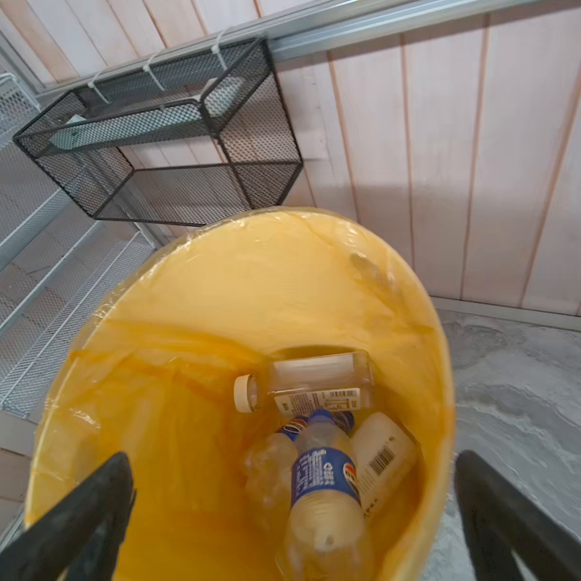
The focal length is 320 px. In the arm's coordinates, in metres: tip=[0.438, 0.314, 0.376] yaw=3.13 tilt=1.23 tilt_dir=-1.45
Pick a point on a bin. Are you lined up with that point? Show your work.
Bin: at (280, 283)
Where the gripper would land if lowered vertically: (403, 562)
Offset right in the image ~ -0.052 m
Offset up in the image ~ 0.189 m
Image right, in the arm's axes = (cos(yaw), sin(yaw)) = (cos(3.13), sin(3.13)) = (-1.000, 0.012)
Image up, in the arm's axes = (-sin(yaw), cos(yaw)) = (-0.012, -1.000)
Move = offset right * image right + offset up * image up = -0.052 * (-1.000, 0.012) + 0.189 * (-0.012, -1.000) = (0.050, -0.190) m
Target = tip + move = (0.438, 0.314) + (0.050, -0.190) = (0.488, 0.124) m
Length of the move = sqrt(0.050**2 + (-0.190)**2) = 0.196 m
Lined up (within 0.02 m)? 0.196 >= 0.02, so no
